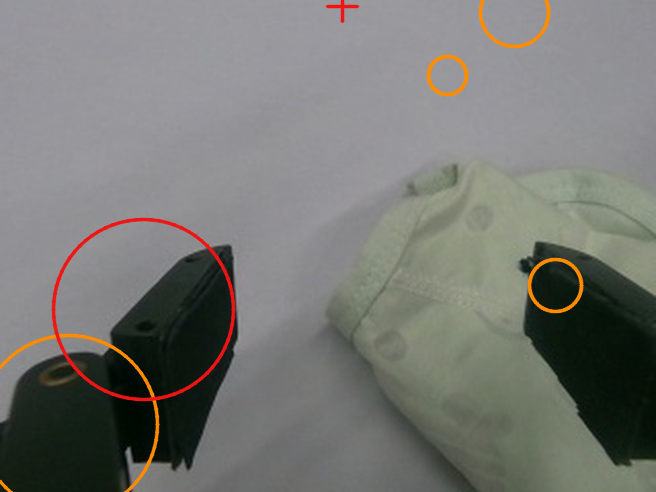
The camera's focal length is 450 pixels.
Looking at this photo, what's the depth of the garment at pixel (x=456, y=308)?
12.3 cm.
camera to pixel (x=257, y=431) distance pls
12.5 cm.
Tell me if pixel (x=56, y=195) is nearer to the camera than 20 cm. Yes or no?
Yes.
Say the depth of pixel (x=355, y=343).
12.1 cm.
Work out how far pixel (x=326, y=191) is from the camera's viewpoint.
15.9 cm.
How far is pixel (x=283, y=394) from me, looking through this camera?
12.9 cm.
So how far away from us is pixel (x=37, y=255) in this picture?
14.7 cm.
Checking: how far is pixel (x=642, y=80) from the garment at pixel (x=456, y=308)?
14.3 cm.
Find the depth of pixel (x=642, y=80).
18.3 cm.
